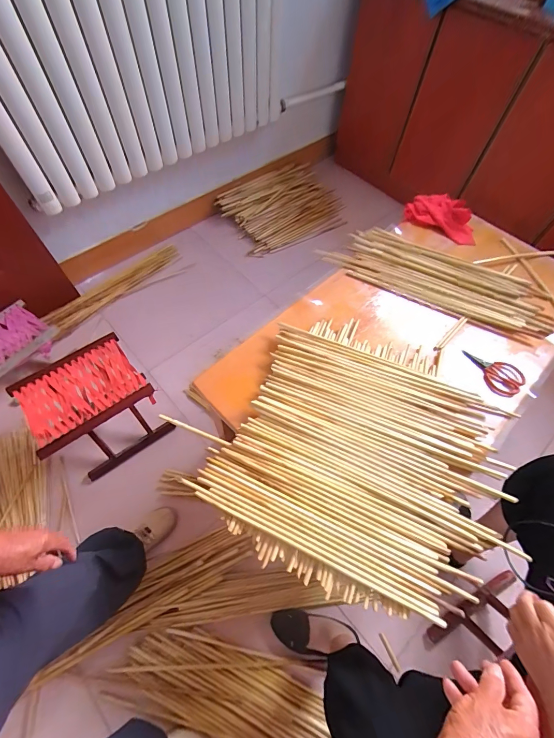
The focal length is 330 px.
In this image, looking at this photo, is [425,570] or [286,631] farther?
[286,631]

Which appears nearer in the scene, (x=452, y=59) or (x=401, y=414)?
(x=401, y=414)

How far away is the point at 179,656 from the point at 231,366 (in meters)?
0.73

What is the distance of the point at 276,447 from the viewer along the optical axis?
0.69m

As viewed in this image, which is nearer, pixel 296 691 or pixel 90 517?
pixel 296 691

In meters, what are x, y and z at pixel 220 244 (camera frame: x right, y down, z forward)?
(-0.261, -0.578, 1.539)

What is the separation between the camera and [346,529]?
625 millimetres

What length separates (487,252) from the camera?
38.24 inches

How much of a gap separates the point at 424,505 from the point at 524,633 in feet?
0.73

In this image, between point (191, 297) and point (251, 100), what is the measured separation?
0.74 metres

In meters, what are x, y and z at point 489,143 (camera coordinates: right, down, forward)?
(0.752, -0.802, 1.176)

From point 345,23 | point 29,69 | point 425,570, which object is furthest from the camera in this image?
point 345,23

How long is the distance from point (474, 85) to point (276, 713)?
190.9 cm

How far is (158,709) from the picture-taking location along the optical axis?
0.79 m

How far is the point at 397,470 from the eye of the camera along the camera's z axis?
676 mm

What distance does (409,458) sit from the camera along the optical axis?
0.69m

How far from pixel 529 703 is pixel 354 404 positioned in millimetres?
490

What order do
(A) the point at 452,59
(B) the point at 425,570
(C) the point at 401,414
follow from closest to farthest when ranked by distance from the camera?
(B) the point at 425,570
(C) the point at 401,414
(A) the point at 452,59

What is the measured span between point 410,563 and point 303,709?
21.36 inches

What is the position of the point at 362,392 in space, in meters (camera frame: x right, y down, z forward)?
(0.193, 0.053, 0.751)

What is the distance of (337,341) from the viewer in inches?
32.11

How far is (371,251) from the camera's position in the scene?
0.95m

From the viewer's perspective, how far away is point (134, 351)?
1.34m
